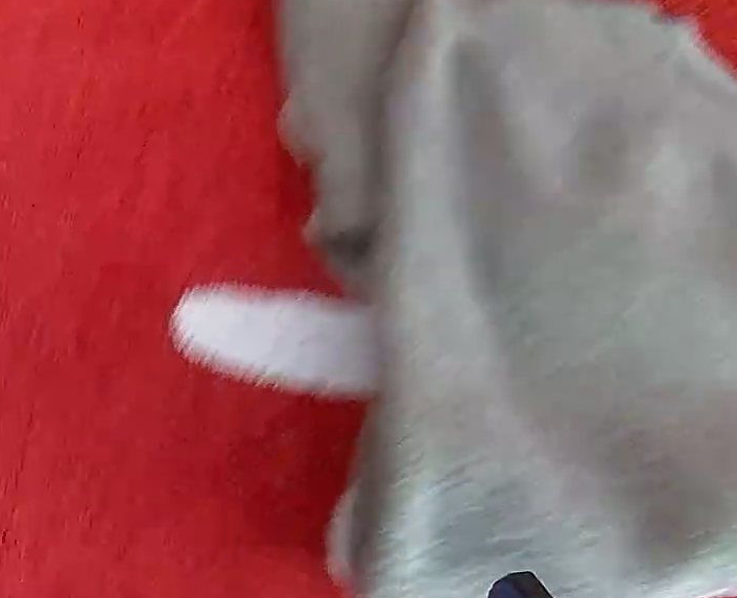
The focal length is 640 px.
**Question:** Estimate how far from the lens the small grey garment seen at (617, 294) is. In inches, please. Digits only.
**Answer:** 8.4

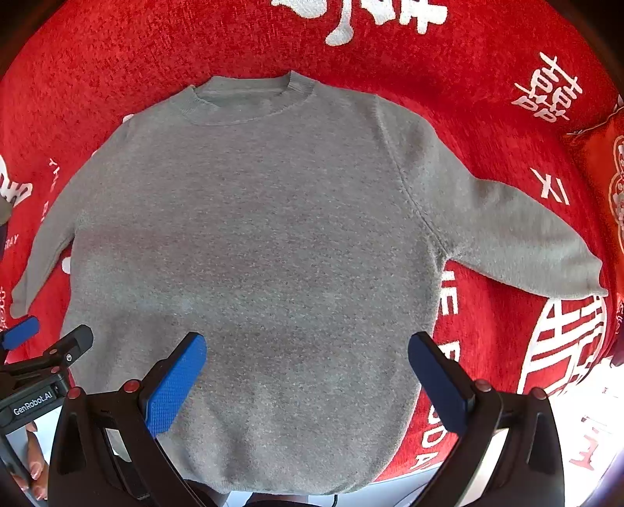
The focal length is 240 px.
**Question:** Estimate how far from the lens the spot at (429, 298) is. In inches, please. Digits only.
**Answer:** 6.9

